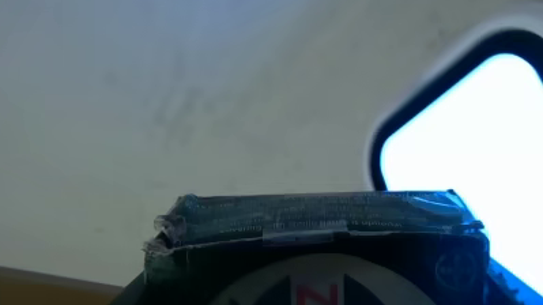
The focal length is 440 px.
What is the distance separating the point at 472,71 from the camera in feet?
0.40

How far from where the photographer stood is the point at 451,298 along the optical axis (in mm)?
77

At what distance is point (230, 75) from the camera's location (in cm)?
21.1

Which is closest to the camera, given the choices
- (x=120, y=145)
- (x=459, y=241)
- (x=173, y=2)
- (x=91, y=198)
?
(x=459, y=241)

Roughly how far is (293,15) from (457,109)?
0.08m

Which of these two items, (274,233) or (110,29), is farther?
(110,29)

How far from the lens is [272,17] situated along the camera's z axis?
0.574ft

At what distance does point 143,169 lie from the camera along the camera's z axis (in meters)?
0.31

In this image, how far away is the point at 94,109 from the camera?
0.26 metres

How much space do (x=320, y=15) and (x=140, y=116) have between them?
0.13m

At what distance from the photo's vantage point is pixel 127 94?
0.24 meters

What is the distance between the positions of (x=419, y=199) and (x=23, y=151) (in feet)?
1.03

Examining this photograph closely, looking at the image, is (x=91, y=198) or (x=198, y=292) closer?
(x=198, y=292)

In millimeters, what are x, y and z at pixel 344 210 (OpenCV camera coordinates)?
(14, 11, 85)

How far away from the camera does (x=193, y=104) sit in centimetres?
23.6

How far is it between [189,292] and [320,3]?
0.12 metres

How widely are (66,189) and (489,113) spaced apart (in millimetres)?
346

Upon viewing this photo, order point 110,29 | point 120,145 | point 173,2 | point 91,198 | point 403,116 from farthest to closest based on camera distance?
point 91,198
point 120,145
point 110,29
point 173,2
point 403,116

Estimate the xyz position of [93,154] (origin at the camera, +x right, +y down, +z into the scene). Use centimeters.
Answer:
(-12.0, 0.1, 30.7)

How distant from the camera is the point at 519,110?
11.0 centimetres

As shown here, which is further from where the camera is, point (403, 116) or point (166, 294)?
point (403, 116)

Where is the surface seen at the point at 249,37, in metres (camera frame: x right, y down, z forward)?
(-0.009, -0.049, 0.187)

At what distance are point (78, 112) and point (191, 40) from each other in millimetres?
106
